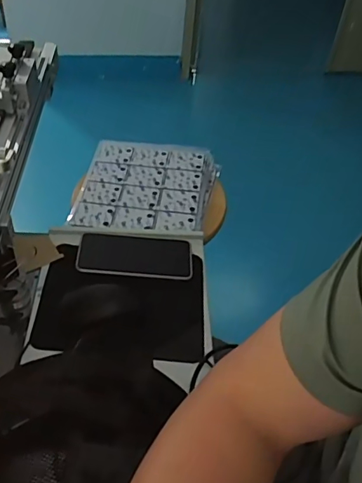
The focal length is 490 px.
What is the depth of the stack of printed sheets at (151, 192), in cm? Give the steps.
Edges: (66, 223), (218, 166)
True span parallel to the image plane ≈ 29.5 cm
Span in the image = √((218 − 66)² + (223 − 166)²) = 162 px
Distance from the camera = focal length × true span ÷ span in the image = 490 × 29.5 ÷ 162 = 89.2 cm
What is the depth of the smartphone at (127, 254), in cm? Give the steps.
Edges: (77, 251), (191, 261)
True span parallel to the image plane ≈ 16.1 cm
Span in the image = √((191 − 77)² + (261 − 251)²) = 114 px
Distance from the camera = focal length × true span ÷ span in the image = 490 × 16.1 ÷ 114 = 69.2 cm
